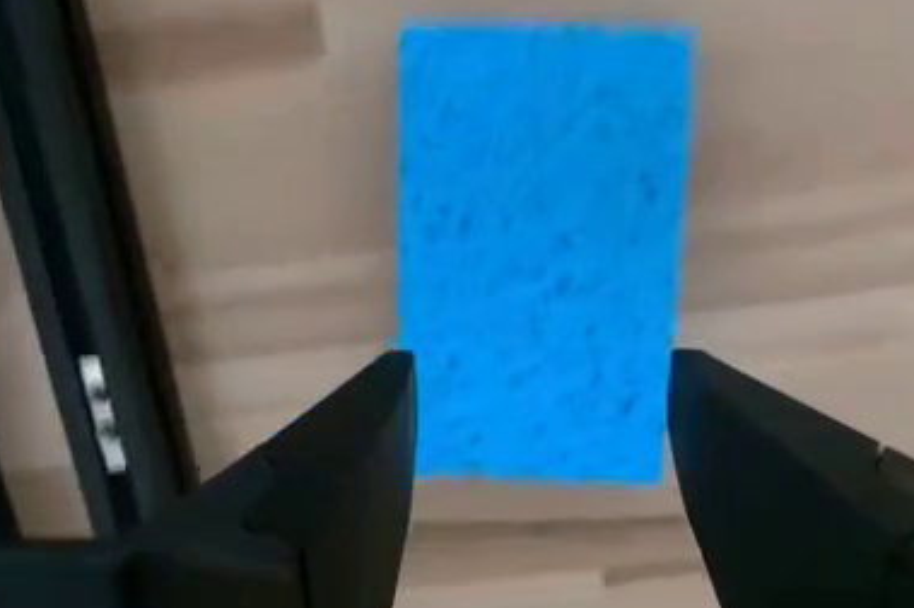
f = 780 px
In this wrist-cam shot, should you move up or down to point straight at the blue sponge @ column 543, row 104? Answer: up
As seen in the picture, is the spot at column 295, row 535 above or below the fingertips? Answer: below
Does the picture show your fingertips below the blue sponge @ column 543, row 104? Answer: yes
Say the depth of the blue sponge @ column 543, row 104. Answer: 166mm
